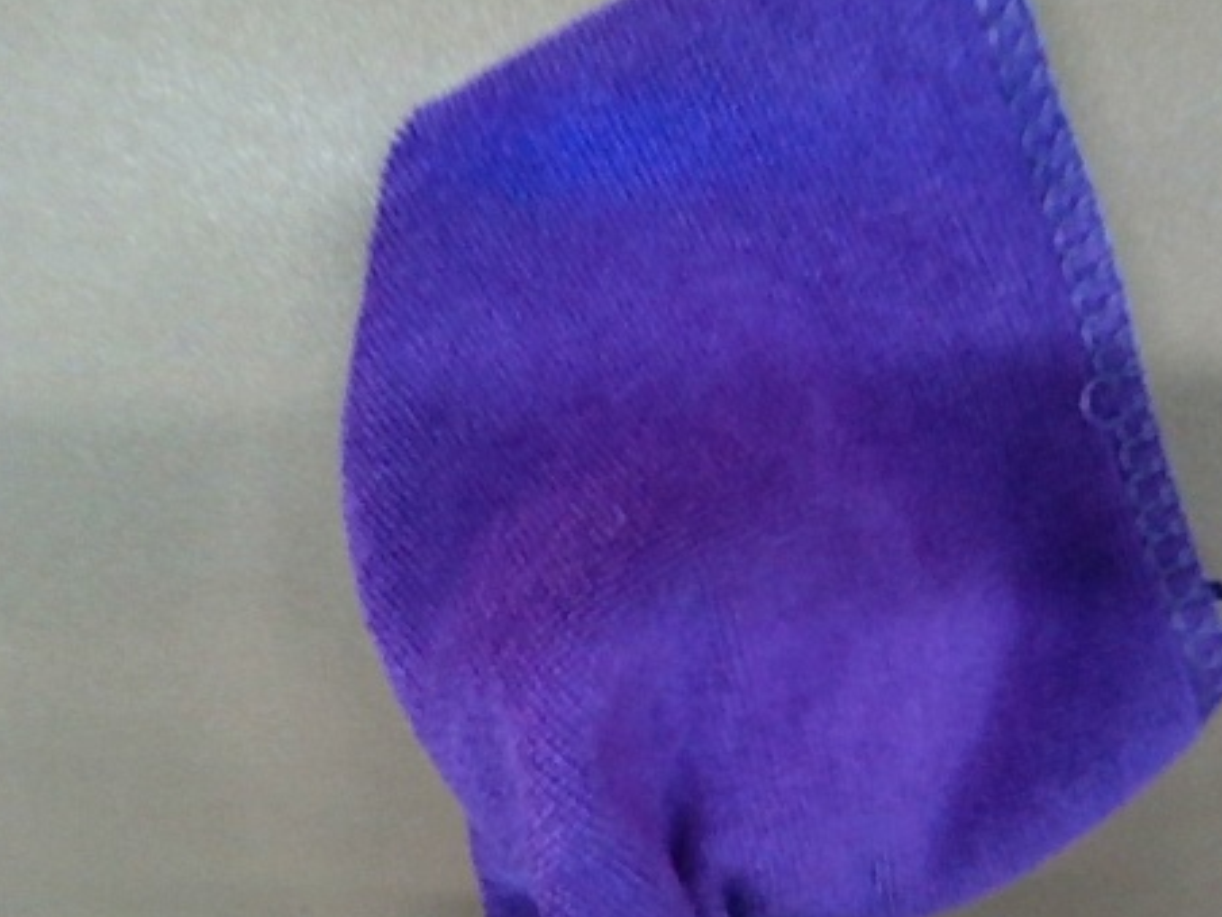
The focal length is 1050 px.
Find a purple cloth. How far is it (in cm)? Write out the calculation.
Position in the image: (782, 585)
Edge pixels: (400, 699), (1160, 449)
Size in the image = √((1160 - 400)² + (699 - 449)²) = 800 px
Physical size ≈ 10.6 cm
Distance from the camera = focal length · physical size / size in the image = 1050 · 10.6 / 800 = 13.9 cm
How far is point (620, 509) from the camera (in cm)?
13.1
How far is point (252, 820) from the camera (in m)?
0.162
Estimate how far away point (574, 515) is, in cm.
13.2
